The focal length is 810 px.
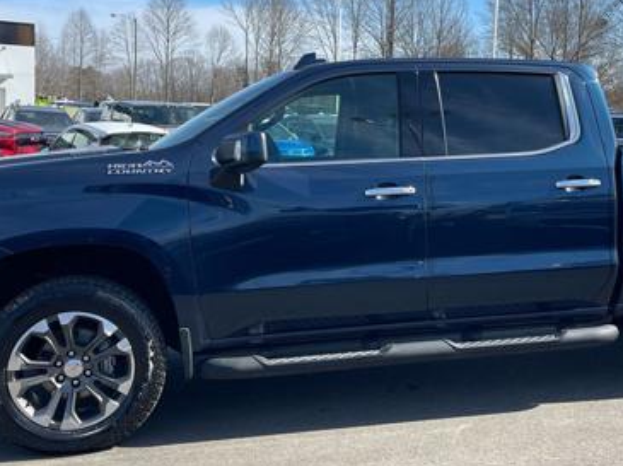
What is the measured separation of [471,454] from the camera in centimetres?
406

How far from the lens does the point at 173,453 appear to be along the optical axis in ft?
14.0

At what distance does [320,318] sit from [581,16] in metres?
45.1

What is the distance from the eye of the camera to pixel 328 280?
4262 mm

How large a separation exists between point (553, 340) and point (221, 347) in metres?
1.82

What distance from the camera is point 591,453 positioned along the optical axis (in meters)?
4.03

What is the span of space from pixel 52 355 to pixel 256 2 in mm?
52731

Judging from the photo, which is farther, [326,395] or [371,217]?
[326,395]

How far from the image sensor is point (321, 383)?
5293 mm

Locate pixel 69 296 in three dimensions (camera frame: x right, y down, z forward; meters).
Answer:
(-1.18, 0.30, 4.16)

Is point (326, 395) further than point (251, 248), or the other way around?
point (326, 395)

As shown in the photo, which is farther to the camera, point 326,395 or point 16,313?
point 326,395

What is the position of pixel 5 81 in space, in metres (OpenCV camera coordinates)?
(-21.33, -10.74, 59.06)

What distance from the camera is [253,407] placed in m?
4.91

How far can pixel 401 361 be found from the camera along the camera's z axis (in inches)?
171

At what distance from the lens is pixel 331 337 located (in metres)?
4.39

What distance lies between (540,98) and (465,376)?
188 centimetres

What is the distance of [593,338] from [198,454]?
2.21 metres

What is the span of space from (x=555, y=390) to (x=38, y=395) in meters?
2.94

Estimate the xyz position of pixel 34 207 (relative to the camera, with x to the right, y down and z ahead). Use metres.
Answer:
(-1.33, -0.13, 4.10)

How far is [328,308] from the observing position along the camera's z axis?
4.31 m
